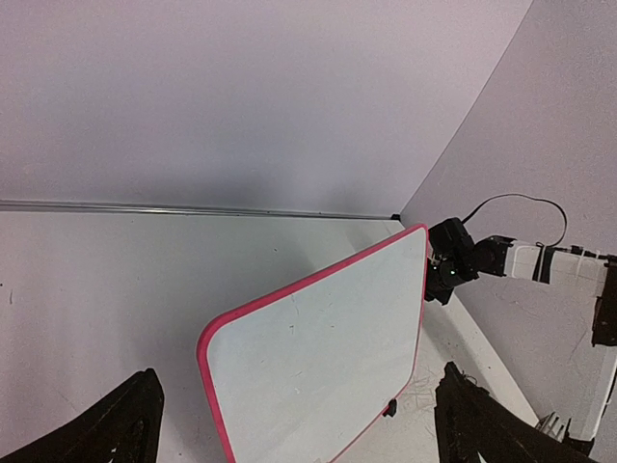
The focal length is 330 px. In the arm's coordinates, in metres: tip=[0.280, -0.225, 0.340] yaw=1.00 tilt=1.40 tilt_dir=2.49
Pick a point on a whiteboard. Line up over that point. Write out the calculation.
Whiteboard: at (309, 361)
Going straight down, the gripper lands: below the image
Gap right in the image ~ 0.075 m
Gap up in the image ~ 0.106 m
Image right, in the arm's axes = (cos(yaw), sin(yaw)) = (cos(1.00), sin(1.00)) = (0.540, 0.841)
Image up, in the arm's axes = (-sin(yaw), cos(yaw)) = (-0.841, 0.540)
Move = gap right * image right + gap up * image up = 0.075 * (0.540, 0.841) + 0.106 * (-0.841, 0.540) = (-0.049, 0.120) m
Goal = tip + move = (0.280, -0.225) + (-0.049, 0.120) = (0.231, -0.105) m
Distance to move = sqrt((-0.049)**2 + 0.120**2) = 0.130 m
Lined up already (within 0.02 m)? 0.130 >= 0.02, so no
